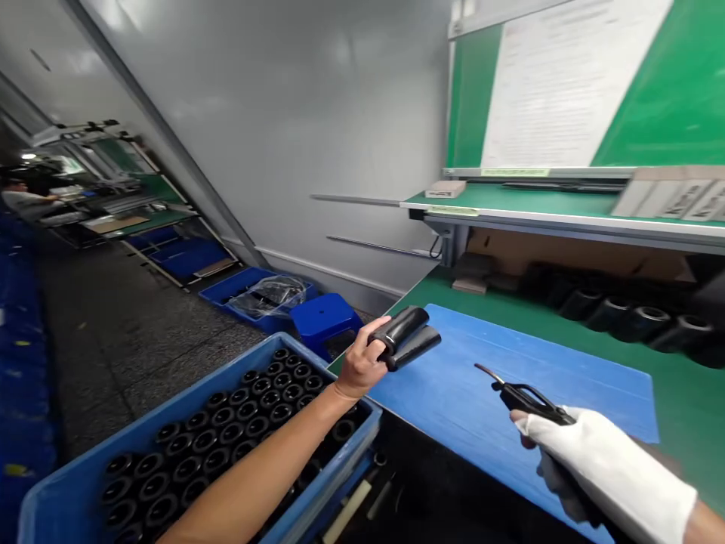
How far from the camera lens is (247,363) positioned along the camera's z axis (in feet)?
2.249

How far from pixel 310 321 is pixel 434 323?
74.3 cm

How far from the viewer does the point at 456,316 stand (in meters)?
0.649

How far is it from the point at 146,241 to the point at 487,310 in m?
3.635

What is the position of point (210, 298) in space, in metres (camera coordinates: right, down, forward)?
(-1.298, 0.300, 2.121)

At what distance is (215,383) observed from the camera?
0.635m

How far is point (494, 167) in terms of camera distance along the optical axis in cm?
53.3

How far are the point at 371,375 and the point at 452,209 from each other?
0.442m

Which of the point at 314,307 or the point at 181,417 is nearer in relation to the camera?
the point at 181,417

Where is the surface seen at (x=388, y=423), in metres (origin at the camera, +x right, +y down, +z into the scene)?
(0.090, 0.688, 0.799)

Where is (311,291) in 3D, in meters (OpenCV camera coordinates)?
(-0.390, 0.205, 1.867)

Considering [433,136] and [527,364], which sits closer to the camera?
[527,364]

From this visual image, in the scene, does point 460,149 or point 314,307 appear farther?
point 314,307

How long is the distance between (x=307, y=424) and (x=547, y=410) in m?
0.303

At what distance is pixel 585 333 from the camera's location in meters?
0.554

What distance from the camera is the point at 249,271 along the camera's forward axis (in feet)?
7.998

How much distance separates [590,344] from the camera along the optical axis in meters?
0.528

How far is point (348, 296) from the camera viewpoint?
1.615 metres

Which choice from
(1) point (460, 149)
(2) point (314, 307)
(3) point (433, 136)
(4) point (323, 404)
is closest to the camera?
(4) point (323, 404)

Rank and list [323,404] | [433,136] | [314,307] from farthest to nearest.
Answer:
[314,307] > [433,136] > [323,404]

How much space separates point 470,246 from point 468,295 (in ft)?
0.773

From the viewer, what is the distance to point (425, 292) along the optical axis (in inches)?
29.70

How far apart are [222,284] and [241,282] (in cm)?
19.7
